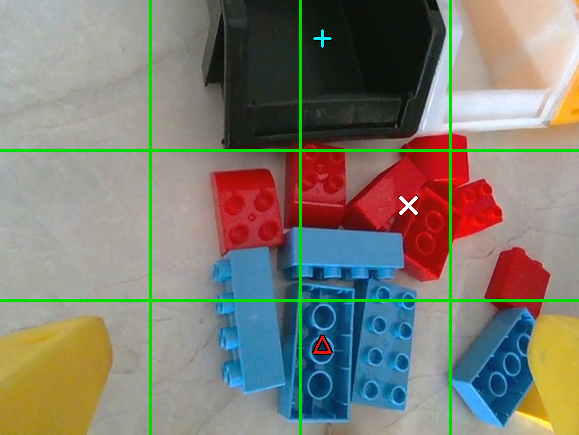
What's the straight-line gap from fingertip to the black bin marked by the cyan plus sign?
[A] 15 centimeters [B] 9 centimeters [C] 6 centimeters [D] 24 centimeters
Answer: D
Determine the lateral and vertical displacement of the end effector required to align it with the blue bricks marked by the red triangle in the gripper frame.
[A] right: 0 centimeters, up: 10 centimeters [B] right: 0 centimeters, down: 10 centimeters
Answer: B
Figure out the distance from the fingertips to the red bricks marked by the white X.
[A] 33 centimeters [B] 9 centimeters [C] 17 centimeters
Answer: C
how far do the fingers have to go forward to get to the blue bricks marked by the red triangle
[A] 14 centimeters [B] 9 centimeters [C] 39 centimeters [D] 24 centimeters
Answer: B
